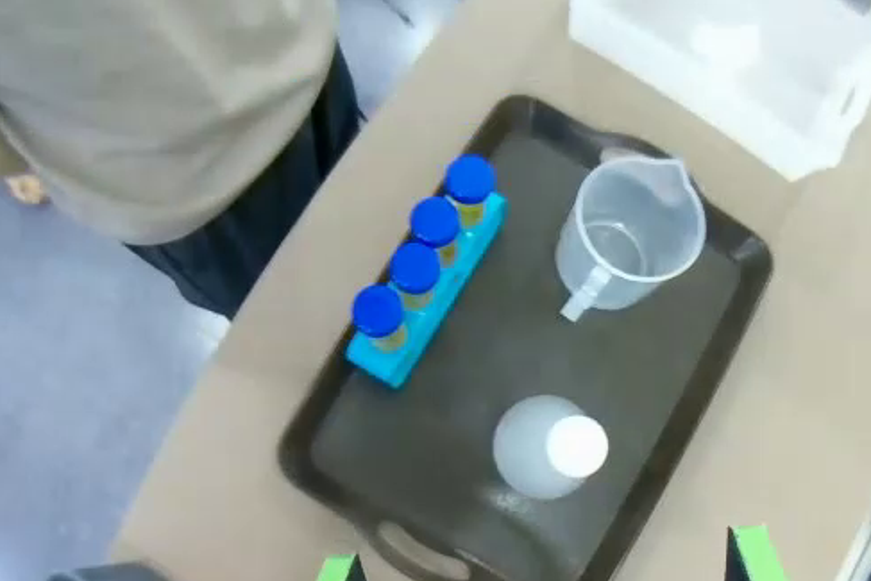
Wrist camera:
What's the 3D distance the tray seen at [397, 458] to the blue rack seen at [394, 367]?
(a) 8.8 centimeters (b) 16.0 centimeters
a
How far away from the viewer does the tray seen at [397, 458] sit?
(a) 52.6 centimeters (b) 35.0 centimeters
a
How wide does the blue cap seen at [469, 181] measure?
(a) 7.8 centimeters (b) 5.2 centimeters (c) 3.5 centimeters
c
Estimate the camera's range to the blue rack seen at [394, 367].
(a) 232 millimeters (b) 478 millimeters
b
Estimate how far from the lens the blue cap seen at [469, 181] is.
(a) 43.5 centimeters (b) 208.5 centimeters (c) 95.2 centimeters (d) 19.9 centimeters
a
